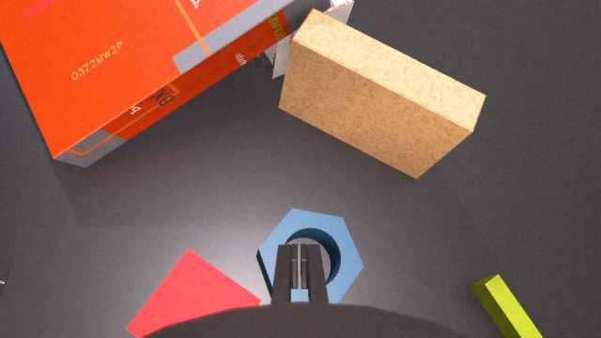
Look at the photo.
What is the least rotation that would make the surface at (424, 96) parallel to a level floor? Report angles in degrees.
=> 0
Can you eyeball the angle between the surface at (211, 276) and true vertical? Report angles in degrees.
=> 90
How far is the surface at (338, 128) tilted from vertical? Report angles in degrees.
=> 0
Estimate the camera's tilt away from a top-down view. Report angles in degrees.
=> 23
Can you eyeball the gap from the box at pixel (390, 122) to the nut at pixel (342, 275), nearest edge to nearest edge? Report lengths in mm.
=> 44
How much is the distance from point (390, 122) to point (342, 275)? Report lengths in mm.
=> 69
